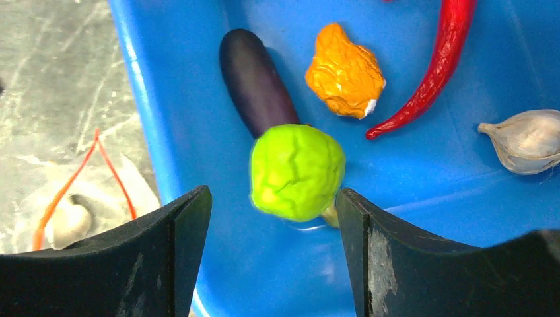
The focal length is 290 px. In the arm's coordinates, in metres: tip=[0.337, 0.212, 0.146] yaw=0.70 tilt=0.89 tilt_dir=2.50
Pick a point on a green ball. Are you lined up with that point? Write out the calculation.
Green ball: pixel (298, 158)
Spot straight below the gripper: (274, 193)
Gap right in the picture ≈ 0.012 m
Gap up in the picture ≈ 0.017 m
Picture right, in the arm's axes = (cos(yaw), sin(yaw)) = (cos(0.70), sin(0.70)) = (0.765, 0.644)
Picture up, in the arm's axes = (-sin(yaw), cos(yaw)) = (-0.644, 0.765)
Move = gap right × picture right + gap up × picture up = 0.012 × (0.765, 0.644) + 0.017 × (-0.644, 0.765) = (-0.002, 0.021) m
Goal = tip + move = (0.337, 0.212) + (-0.002, 0.021) = (0.335, 0.233) m
Distance to move = √((-0.002)² + 0.021²) = 0.021 m
Lined up (within 0.02 m)? 0.021 ≥ 0.02, so no
